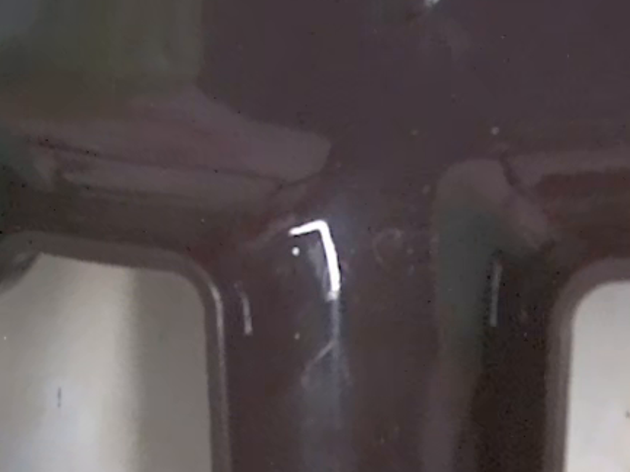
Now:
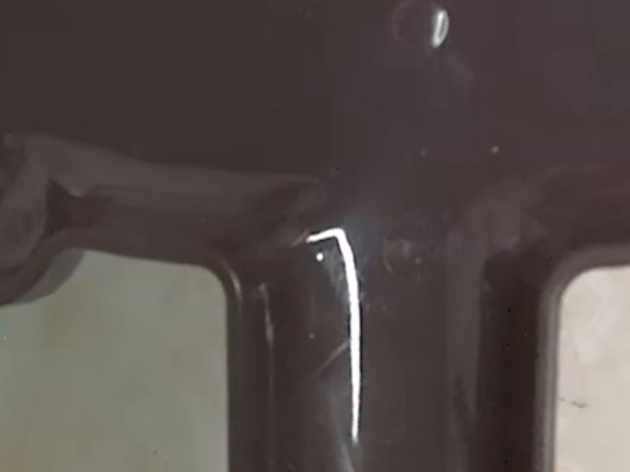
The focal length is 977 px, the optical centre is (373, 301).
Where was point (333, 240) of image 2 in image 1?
moved
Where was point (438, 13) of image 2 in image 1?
moved
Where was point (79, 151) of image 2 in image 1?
moved
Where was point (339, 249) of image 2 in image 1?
moved
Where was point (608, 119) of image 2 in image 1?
moved
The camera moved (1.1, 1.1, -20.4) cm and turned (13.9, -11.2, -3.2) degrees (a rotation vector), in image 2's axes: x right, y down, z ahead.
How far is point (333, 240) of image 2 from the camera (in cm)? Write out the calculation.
Same point in image 1: it moved, so can't triangulate
Depth ≈ 9.1 cm
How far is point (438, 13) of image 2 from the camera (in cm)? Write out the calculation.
Same point in image 1: it moved, so can't triangulate
Depth ≈ 9.7 cm
